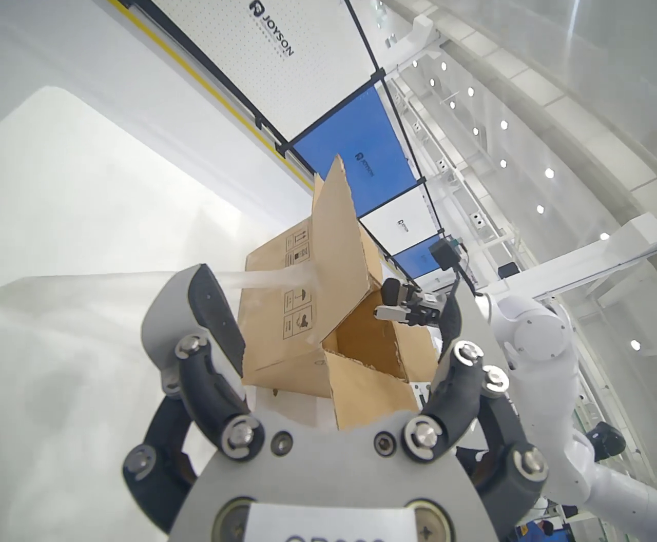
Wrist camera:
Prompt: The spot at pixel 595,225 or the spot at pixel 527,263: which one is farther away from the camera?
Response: Farther: the spot at pixel 527,263

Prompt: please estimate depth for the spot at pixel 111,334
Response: It's 0.25 m away.

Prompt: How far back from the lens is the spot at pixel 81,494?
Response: Somewhere near 0.18 m.

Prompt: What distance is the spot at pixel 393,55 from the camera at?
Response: Maybe 7.80 m.

